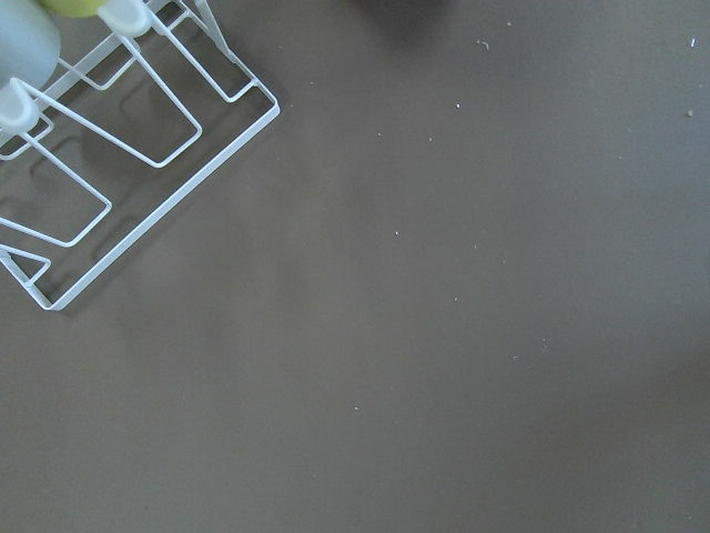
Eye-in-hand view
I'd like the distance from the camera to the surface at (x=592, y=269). 38.6 cm
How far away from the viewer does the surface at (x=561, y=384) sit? 37.7 cm
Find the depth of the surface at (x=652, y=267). 38.6 cm
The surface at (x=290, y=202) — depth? 39.1 cm
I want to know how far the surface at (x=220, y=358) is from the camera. 37.8 cm
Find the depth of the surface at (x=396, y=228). 38.9 cm
